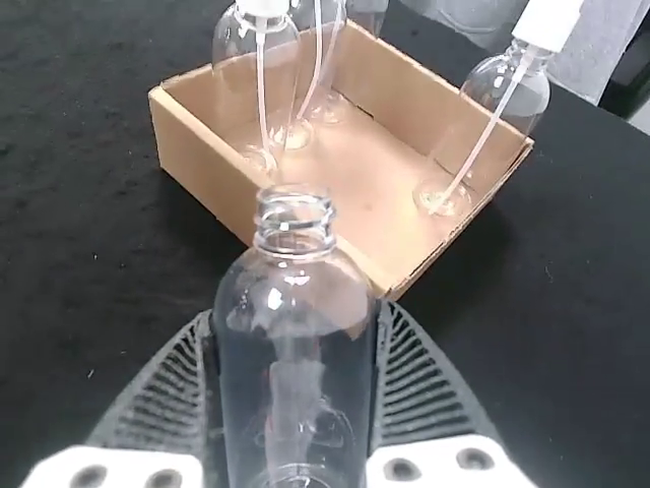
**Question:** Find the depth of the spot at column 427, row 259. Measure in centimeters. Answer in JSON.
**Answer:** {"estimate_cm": 20.0}

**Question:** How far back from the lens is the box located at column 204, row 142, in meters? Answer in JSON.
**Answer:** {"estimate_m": 0.207}

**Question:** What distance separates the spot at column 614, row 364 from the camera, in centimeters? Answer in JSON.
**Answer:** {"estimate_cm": 24.1}

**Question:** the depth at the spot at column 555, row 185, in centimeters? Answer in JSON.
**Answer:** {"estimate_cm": 30.9}

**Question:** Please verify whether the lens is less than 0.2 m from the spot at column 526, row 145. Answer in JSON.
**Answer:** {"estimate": false}

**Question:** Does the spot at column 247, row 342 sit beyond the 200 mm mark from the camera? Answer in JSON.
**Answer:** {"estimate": false}

